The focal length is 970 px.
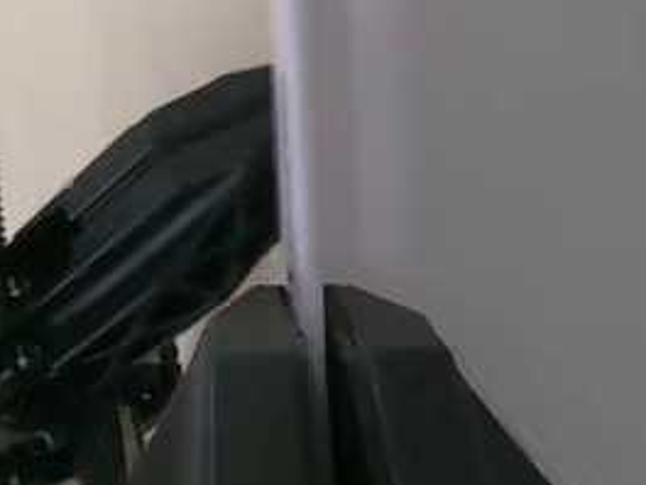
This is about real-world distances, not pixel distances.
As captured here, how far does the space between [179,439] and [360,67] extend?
0.153ft

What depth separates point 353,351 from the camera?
0.077 meters

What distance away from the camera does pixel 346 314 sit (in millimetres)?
83

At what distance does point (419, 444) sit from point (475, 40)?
0.173 feet

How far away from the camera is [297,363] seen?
0.076 metres

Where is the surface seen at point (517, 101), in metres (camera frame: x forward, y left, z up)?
(0.108, -0.021, 0.015)

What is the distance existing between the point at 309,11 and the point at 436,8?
0.015m

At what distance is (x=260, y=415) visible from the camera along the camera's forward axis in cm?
7.0

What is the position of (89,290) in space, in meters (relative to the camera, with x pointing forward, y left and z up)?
(0.148, 0.036, -0.007)

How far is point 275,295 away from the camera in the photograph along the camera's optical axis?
0.087m

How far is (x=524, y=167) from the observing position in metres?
0.108

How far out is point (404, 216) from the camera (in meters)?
0.102

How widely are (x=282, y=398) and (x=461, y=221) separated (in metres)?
0.039

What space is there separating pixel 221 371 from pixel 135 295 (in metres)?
0.075

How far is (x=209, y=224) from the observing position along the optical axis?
0.138 metres

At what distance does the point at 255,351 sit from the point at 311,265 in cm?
1.5

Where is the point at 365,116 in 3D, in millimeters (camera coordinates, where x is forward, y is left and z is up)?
(100, -4, 13)

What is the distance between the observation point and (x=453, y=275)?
10.4cm
